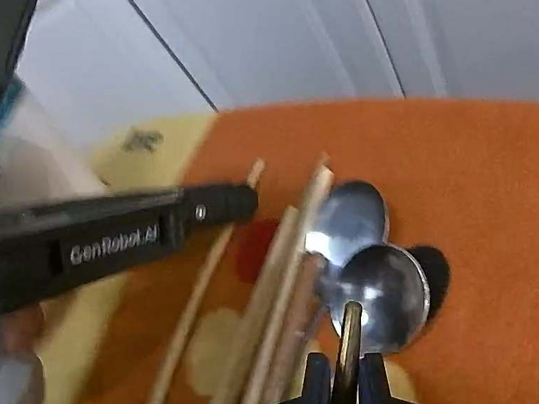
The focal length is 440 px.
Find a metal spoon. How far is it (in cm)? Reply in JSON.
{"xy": [379, 277], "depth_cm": 15.7}
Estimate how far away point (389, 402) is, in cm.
9.6
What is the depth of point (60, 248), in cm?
9.6
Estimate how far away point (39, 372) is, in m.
0.131
